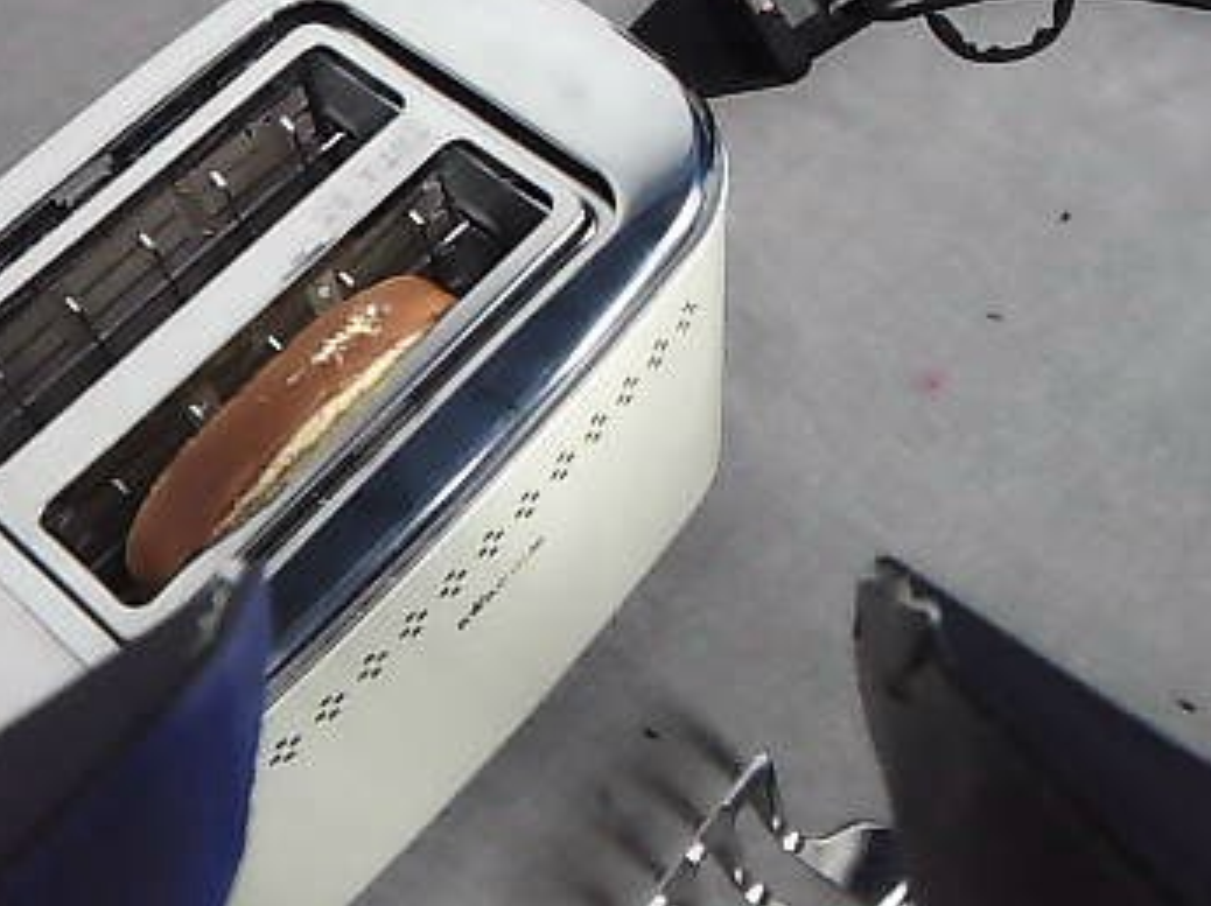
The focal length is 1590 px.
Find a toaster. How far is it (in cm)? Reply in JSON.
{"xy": [404, 103], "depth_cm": 42.1}
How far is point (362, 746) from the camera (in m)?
0.396
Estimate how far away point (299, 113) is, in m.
0.435
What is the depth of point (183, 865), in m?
0.107
